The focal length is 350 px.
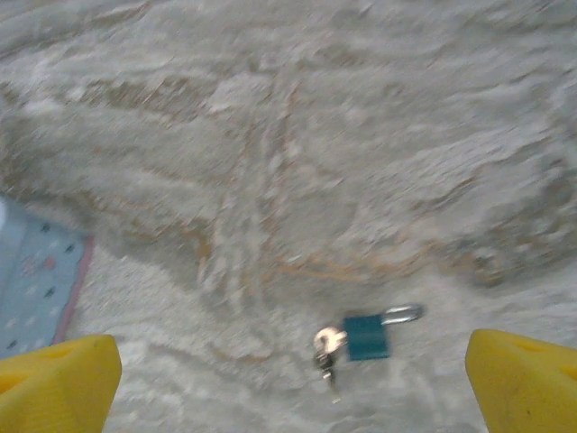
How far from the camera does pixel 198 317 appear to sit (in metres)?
0.232

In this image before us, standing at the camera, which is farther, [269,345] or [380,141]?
[380,141]

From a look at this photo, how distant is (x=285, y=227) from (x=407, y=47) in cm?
16.8

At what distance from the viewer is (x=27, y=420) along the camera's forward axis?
0.064 m

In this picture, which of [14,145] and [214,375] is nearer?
[214,375]

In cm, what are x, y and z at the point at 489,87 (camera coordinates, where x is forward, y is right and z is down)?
(24.8, 14.2, -9.2)

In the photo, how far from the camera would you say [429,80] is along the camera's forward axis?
25.7cm

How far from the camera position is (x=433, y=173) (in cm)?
23.6

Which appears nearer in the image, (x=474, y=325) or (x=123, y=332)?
(x=474, y=325)

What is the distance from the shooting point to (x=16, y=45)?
0.332 m

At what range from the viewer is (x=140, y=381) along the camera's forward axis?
0.738 feet

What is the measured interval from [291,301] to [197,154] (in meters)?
0.131

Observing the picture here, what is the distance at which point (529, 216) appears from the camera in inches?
8.61

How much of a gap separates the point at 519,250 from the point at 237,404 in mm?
196

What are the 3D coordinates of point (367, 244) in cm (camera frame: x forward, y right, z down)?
(23.0, 5.0, 1.8)

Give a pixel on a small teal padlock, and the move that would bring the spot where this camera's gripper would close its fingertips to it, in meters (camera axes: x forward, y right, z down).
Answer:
(367, 336), offset (0.110, 0.044, 0.034)

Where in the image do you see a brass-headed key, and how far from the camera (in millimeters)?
(328, 343), 215 millimeters

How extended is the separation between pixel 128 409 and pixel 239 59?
267mm

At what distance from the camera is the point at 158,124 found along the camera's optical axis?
282mm
